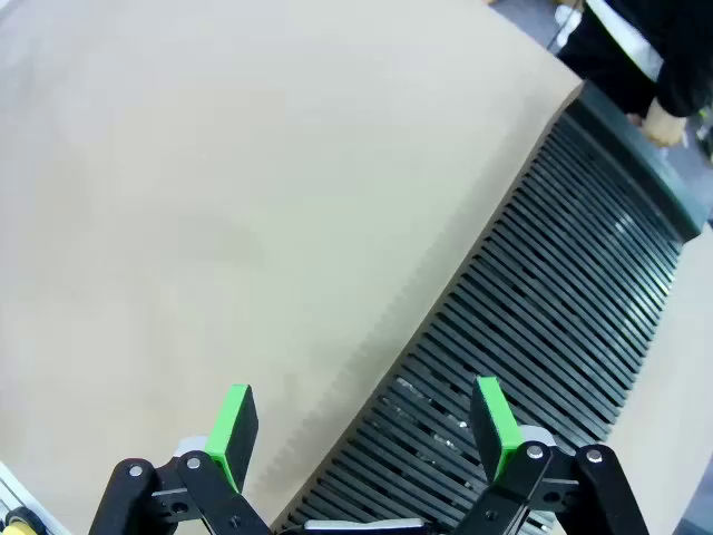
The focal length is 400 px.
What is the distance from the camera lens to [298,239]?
0.870 ft

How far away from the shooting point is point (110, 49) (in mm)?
264

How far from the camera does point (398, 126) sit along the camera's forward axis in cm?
28.9

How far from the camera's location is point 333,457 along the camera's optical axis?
0.231m

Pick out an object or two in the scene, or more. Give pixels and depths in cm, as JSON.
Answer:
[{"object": "rack", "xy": [546, 312], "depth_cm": 26.2}]

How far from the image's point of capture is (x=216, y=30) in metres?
0.280

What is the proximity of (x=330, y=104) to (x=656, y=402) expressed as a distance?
1.250 ft

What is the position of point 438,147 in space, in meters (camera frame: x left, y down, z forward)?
(-0.061, -0.099, 0.292)

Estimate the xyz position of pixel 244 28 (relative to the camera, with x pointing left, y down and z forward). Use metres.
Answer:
(0.095, -0.209, 0.284)

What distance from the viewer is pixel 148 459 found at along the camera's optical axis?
9.01 inches

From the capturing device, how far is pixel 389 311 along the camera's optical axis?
267 millimetres

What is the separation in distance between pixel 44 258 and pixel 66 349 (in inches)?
2.79

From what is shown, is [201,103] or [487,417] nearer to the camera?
[487,417]

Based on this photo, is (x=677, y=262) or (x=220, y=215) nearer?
(x=220, y=215)

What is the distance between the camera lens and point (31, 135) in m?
0.244

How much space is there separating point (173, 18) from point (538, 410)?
43.1cm

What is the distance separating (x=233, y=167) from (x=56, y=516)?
305 millimetres
